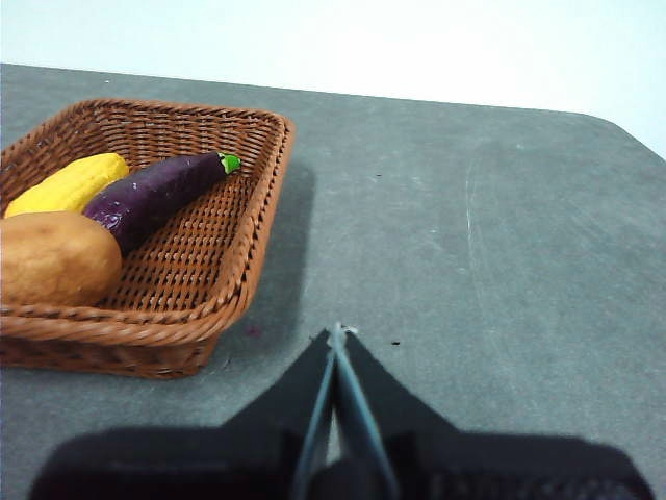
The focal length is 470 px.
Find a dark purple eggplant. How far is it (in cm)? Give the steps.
Pixel: (155, 194)
Edge pixels: (147, 167), (179, 210)
Size in pixels = √((179 - 147)² + (210 - 167)²) = 54 px
Real size ≈ 3.8 cm
Depth = focal length · real size / size in pixels = 470 · 3.8 / 54 = 33.1 cm
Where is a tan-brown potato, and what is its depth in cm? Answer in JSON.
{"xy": [52, 257], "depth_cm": 23.9}
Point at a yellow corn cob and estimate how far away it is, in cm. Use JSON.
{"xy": [68, 183], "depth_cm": 31.9}
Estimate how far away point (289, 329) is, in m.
0.299
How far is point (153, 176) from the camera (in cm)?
33.7
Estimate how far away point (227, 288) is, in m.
0.227
